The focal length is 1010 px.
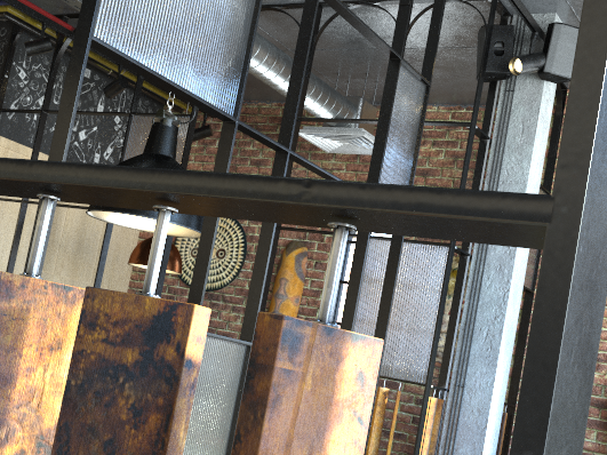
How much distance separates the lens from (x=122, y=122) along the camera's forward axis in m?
7.67

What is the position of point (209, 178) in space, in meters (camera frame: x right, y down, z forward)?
(-0.04, -0.02, 0.41)

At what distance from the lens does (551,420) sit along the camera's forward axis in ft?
1.09

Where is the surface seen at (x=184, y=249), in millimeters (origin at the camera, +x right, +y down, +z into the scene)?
(-909, 170, 7655)

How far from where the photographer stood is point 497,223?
0.36m

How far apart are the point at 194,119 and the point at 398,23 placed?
1.85 meters

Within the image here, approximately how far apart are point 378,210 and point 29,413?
8.1 inches

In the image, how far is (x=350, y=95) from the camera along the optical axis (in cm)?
711

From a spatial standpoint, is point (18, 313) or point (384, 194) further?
point (18, 313)

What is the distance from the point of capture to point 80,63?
2.50m

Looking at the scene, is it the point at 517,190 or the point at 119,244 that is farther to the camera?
the point at 119,244

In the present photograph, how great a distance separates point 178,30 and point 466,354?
266cm

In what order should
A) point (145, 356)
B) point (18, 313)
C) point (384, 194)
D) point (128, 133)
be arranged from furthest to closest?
1. point (128, 133)
2. point (18, 313)
3. point (145, 356)
4. point (384, 194)

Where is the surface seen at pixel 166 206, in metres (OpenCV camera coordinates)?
(-0.06, -0.01, 0.45)

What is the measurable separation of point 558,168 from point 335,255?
0.10 metres

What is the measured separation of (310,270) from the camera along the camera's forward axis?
7.17m

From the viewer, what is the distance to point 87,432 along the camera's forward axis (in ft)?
1.43

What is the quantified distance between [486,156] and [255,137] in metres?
2.11

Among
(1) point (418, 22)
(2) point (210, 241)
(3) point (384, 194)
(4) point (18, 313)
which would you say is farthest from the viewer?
(1) point (418, 22)

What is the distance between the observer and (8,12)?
6.13m

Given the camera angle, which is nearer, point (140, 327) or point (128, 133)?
point (140, 327)

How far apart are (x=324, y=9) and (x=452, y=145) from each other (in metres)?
1.71

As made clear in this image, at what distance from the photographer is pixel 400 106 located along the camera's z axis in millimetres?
4226
